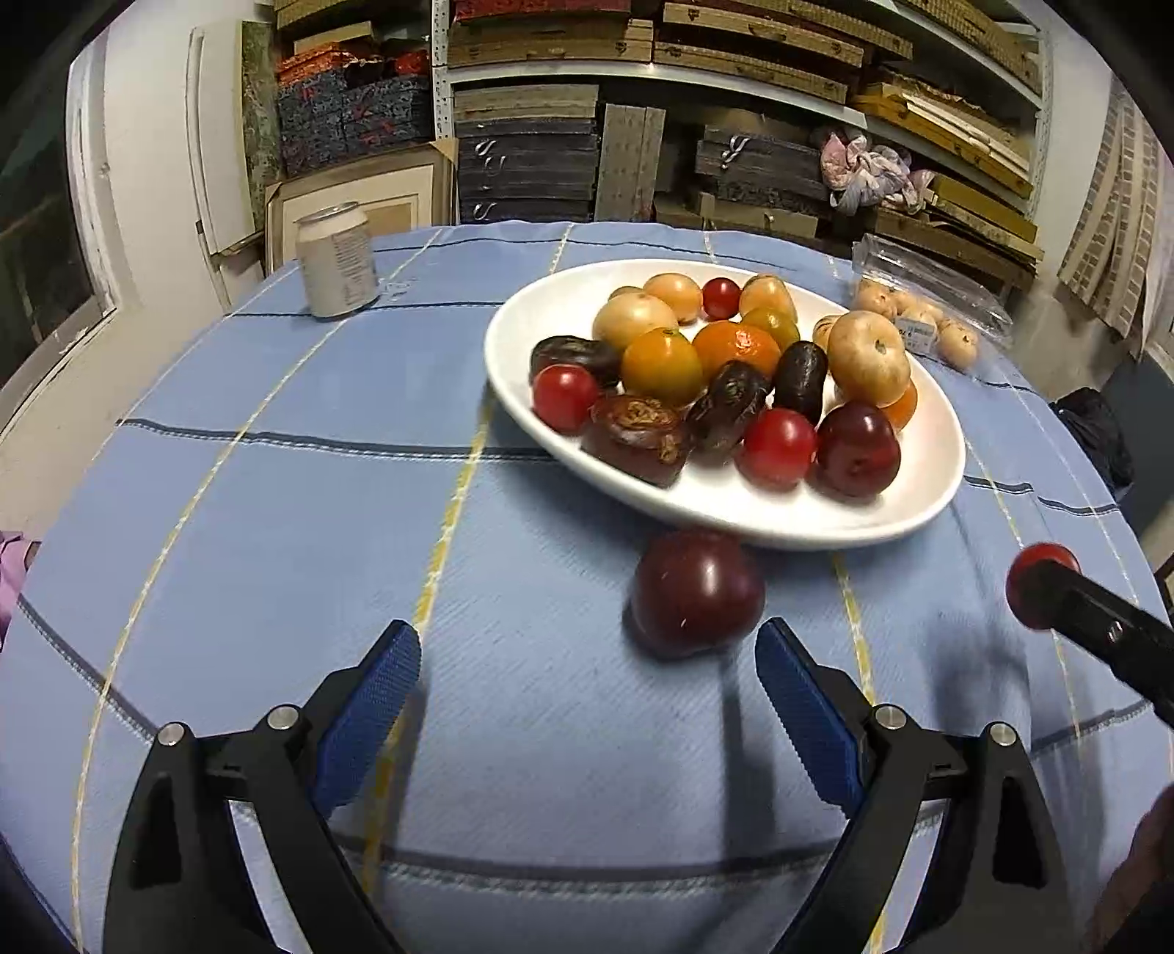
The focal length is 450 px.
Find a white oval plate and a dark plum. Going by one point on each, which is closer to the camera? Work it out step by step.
White oval plate: at (529, 330), depth ≈ 23.1 cm
Dark plum: at (698, 591), depth ≈ 12.0 cm
Comparison: 12.0 < 23.1
Closer to the camera: dark plum
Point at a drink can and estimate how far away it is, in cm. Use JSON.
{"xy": [336, 258], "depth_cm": 27.1}
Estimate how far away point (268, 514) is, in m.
0.17
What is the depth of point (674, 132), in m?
1.00
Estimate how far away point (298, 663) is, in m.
0.13
